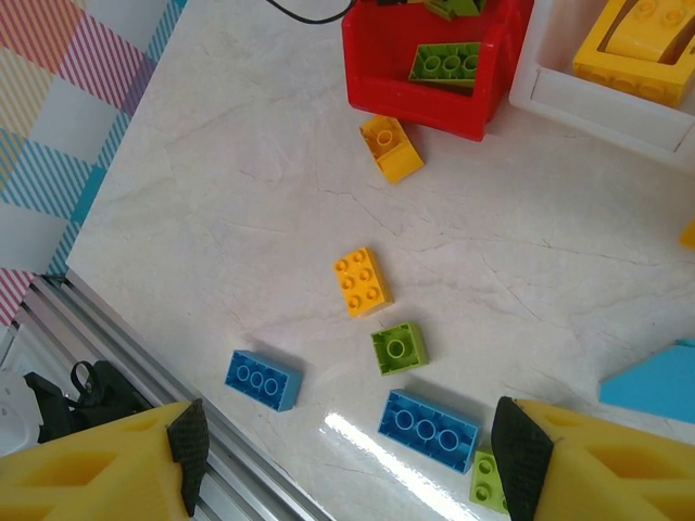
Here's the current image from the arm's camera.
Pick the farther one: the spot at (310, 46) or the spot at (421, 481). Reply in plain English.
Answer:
The spot at (310, 46) is more distant.
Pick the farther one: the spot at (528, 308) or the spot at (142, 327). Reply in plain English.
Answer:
The spot at (142, 327) is more distant.
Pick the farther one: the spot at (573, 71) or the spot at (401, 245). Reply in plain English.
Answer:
The spot at (401, 245) is more distant.
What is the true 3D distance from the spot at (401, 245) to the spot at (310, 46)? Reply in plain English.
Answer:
I get 240 millimeters.
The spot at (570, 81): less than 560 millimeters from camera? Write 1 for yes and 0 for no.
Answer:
1
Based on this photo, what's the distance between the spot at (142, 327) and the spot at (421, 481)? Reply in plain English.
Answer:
336 millimeters or so.
